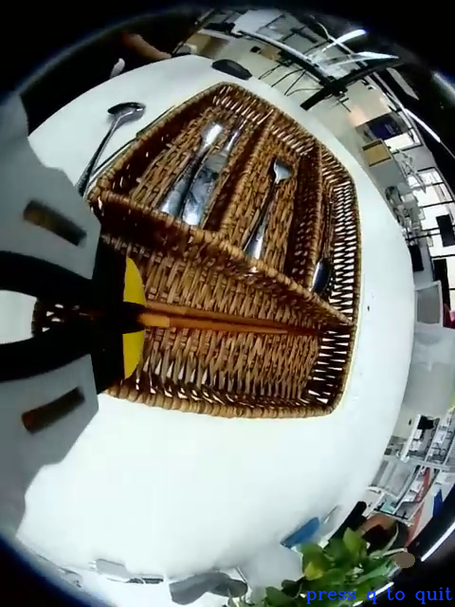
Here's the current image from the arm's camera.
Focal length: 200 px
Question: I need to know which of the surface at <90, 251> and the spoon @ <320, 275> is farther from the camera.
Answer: The spoon @ <320, 275>.

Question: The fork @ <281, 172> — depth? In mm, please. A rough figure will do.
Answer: About 191 millimeters.

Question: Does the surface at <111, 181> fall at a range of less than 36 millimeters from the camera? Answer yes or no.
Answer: No.

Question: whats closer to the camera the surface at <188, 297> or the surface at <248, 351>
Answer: The surface at <188, 297>.

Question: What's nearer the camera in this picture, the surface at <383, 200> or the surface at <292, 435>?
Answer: The surface at <292, 435>.

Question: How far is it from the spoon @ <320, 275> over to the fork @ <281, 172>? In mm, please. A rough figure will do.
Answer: About 135 millimeters.

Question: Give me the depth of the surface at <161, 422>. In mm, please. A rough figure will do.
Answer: About 142 millimeters.

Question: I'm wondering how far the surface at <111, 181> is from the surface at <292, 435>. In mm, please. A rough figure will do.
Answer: About 309 millimeters.

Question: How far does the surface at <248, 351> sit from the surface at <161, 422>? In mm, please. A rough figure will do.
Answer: About 99 millimeters.

